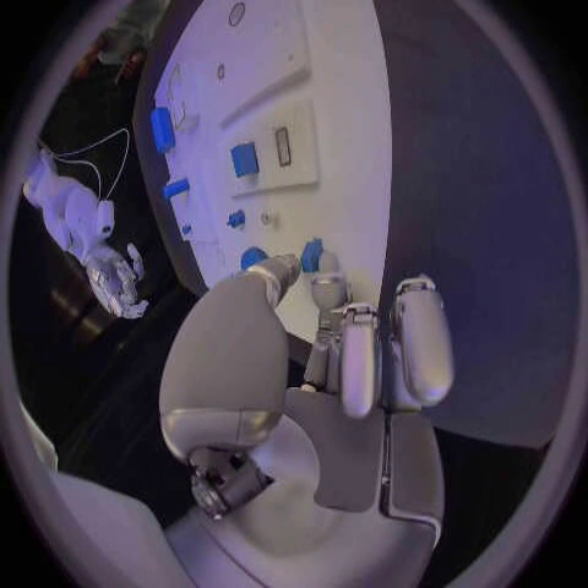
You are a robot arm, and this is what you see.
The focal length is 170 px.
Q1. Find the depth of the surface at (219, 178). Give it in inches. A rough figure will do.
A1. around 7 inches

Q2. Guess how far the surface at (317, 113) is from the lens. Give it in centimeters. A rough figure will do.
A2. around 9 centimeters

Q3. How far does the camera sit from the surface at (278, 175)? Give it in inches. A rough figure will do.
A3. around 5 inches

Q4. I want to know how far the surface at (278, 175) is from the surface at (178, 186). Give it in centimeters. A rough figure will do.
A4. around 17 centimeters

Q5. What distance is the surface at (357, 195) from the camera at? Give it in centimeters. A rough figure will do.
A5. around 11 centimeters

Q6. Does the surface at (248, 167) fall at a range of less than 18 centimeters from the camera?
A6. yes

